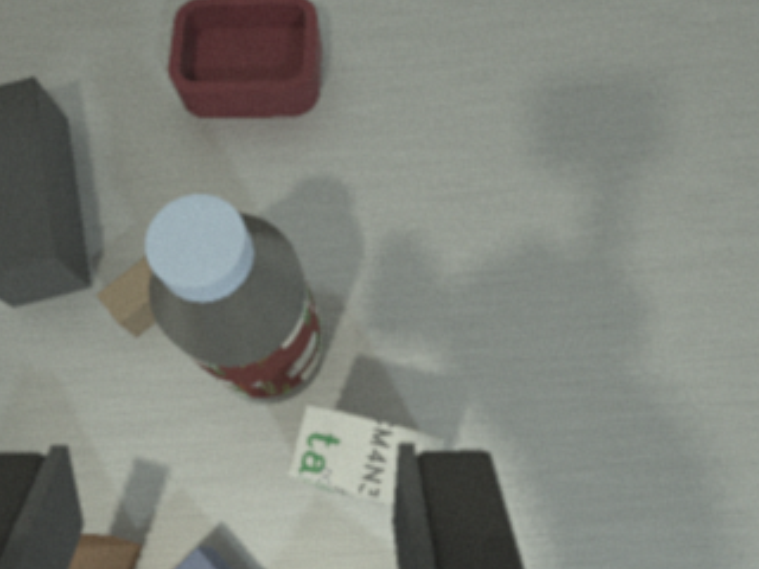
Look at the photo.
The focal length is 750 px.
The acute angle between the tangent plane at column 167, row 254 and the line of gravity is 90°.
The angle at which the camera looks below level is 71°.
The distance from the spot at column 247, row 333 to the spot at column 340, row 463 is 0.055 m.
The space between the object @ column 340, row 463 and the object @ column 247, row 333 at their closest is 0.020 m.
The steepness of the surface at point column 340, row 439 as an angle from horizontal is 0°.
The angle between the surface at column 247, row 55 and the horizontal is 0°.
